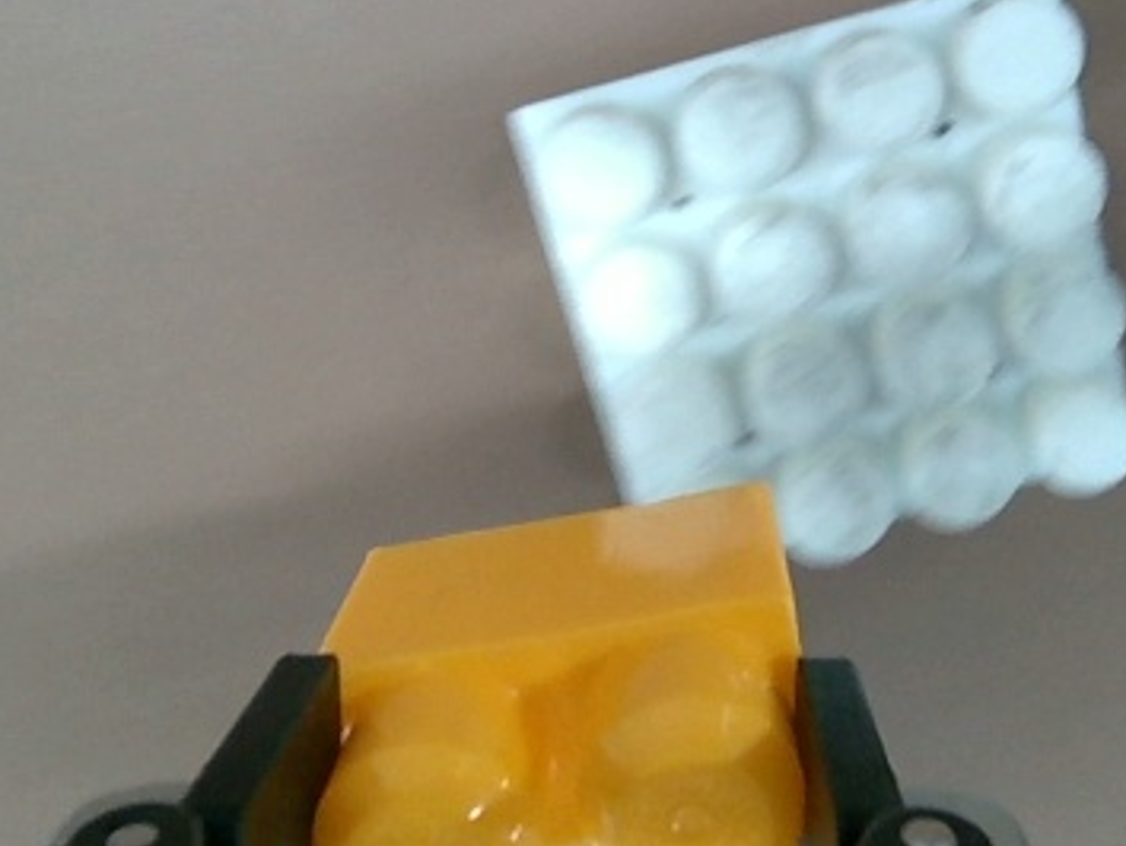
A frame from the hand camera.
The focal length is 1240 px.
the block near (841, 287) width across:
121 millimeters
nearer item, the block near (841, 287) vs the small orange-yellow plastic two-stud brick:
The small orange-yellow plastic two-stud brick
